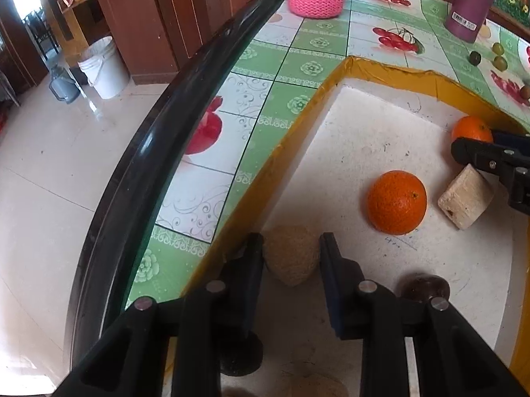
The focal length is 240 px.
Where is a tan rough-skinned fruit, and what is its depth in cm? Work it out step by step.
Pixel: (292, 261)
Opposite edges: (291, 224), (292, 287)
Size in pixels = √((292 - 291)² + (287 - 224)²) = 63 px
Actual size ≈ 3.1 cm
Depth = focal length · actual size / size in pixels = 240 · 3.1 / 63 = 11.8 cm
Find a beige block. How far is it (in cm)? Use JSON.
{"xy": [466, 198], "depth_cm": 11.3}
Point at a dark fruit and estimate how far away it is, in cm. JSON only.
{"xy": [424, 286], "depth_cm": 9.9}
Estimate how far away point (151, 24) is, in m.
0.925
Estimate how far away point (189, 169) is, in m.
0.152
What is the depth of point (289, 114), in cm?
17.8
